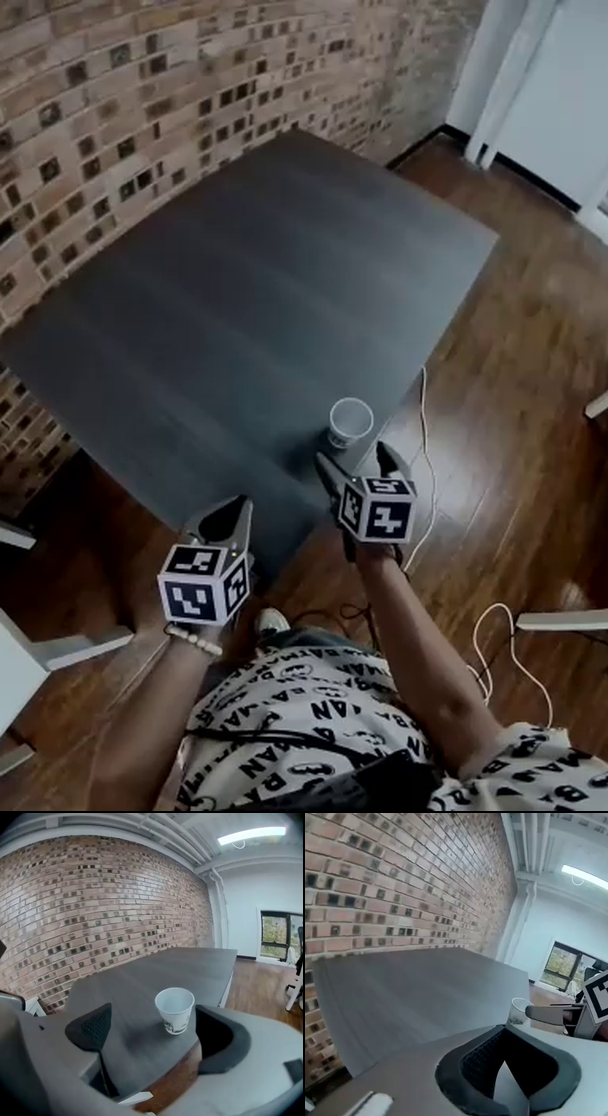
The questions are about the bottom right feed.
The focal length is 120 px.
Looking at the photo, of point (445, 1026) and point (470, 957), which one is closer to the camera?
point (445, 1026)

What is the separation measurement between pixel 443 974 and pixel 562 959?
3.357 metres

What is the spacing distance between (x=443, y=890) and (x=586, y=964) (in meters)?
3.802

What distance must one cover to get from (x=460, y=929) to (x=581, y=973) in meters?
3.517

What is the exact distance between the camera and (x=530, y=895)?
7.279 feet

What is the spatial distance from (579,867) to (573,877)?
1.012 ft

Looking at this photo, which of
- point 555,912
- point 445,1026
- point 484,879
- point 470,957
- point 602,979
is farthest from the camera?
point 555,912

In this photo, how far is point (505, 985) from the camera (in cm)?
61.8

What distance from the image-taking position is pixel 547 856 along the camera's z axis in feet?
4.432

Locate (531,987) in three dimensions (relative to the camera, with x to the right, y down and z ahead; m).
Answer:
(1.943, 0.628, 2.737)

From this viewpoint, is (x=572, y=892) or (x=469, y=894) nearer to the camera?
(x=469, y=894)

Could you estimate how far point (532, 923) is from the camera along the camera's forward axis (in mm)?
2472

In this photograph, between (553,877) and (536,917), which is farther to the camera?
(536,917)

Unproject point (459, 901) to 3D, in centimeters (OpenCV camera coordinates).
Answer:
(-0.4, -57.2, 104.7)

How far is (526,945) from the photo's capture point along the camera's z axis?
264.3cm

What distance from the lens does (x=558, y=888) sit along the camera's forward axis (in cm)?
156.8

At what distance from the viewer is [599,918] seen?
1.532 m

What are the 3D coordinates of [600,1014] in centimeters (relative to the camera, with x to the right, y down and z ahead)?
(16.6, 6.7, 7.2)

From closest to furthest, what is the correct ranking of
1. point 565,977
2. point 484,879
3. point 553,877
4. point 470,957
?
point 470,957 < point 484,879 < point 553,877 < point 565,977

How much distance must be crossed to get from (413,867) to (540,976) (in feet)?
10.834

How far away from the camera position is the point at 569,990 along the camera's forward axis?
93.68 inches

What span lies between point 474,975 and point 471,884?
37.21 inches

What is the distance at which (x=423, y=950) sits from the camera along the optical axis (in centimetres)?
89.8
